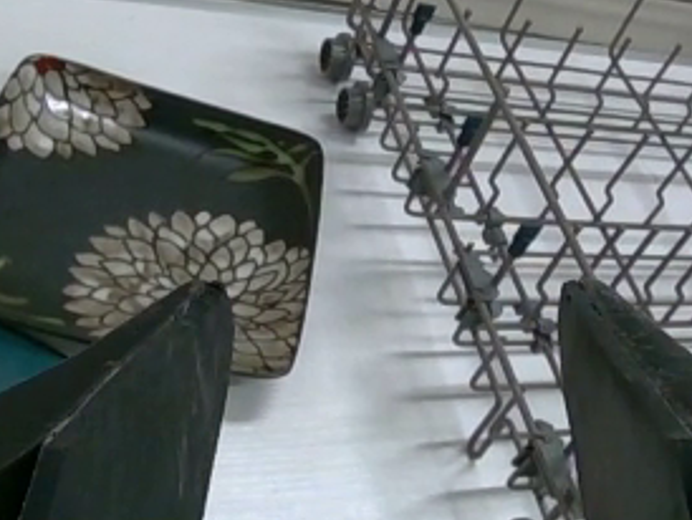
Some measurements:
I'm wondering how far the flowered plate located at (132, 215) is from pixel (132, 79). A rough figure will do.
13 cm
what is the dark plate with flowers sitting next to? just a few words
a wire dish rack
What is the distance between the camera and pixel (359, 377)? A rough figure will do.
55 cm
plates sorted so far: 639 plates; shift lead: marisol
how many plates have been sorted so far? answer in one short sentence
639 plates have been sorted so far.
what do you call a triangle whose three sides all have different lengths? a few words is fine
a scalene triangle
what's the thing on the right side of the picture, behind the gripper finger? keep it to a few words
a grey wire dishwasher rack
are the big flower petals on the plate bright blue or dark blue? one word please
cream
